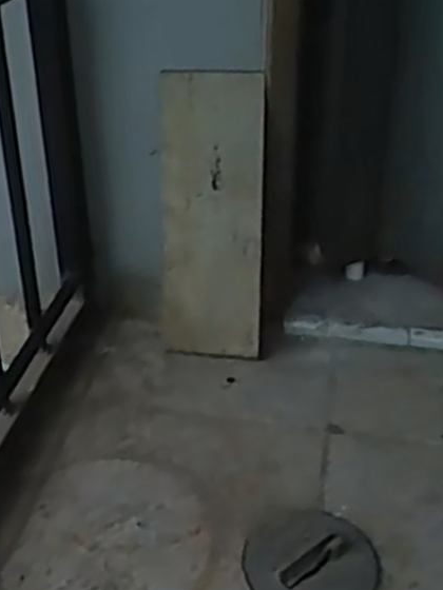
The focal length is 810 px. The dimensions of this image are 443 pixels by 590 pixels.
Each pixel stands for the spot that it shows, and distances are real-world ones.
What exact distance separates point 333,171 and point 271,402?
297mm

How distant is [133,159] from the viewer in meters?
0.984

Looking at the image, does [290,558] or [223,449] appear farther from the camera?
[223,449]

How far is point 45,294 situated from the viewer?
1.060 meters

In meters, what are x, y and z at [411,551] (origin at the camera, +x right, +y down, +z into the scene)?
(0.182, 0.245, 0.809)

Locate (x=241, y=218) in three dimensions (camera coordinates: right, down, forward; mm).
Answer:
(23, -92, 972)

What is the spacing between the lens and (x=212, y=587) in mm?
774

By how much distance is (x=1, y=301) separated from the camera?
1.134 metres

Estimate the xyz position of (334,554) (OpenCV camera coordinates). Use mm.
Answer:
(108, 247, 802)

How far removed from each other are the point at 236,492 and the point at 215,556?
3.55 inches

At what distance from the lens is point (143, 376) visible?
1030 millimetres

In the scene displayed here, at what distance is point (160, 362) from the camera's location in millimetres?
1046

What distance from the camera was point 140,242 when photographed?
40.72 inches

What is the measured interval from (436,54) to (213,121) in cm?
26.4

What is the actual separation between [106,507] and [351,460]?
26.8cm

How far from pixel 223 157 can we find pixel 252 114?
0.204 feet

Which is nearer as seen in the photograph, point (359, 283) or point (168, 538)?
point (168, 538)

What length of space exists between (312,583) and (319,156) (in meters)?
0.491

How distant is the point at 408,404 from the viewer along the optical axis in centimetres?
95.6

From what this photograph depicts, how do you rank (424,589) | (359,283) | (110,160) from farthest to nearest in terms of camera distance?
(359,283), (110,160), (424,589)

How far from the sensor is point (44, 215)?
1016 millimetres

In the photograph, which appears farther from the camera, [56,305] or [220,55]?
[56,305]

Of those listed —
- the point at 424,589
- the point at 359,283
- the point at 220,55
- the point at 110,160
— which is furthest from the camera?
the point at 359,283
